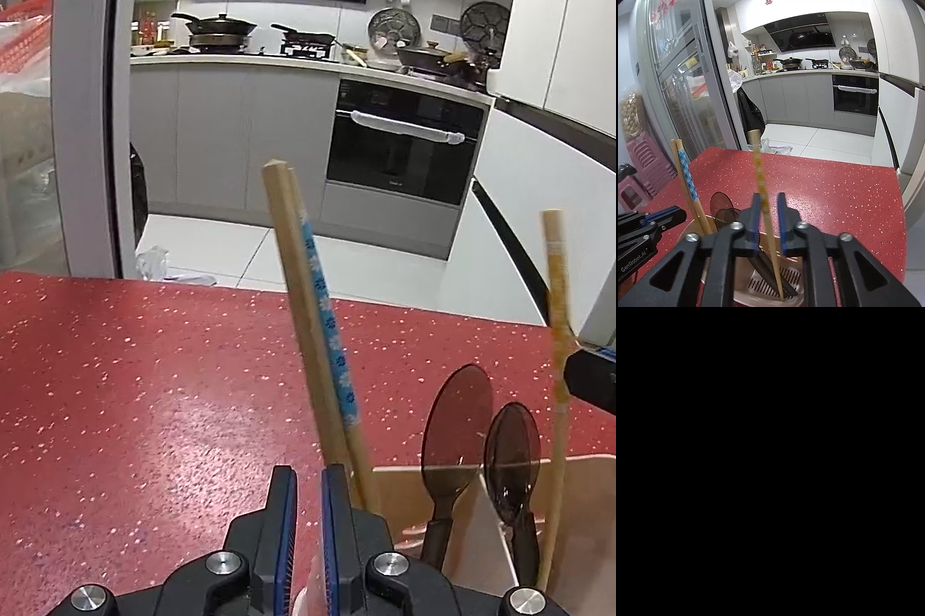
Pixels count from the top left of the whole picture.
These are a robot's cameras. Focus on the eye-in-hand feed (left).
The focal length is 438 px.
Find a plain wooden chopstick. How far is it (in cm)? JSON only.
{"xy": [299, 279], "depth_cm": 12.0}
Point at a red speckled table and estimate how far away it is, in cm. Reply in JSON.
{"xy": [94, 414], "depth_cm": 31.6}
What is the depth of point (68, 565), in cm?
22.0
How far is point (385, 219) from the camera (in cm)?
180.7
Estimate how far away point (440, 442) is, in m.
0.15
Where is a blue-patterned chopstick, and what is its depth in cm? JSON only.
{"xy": [330, 336], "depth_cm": 12.7}
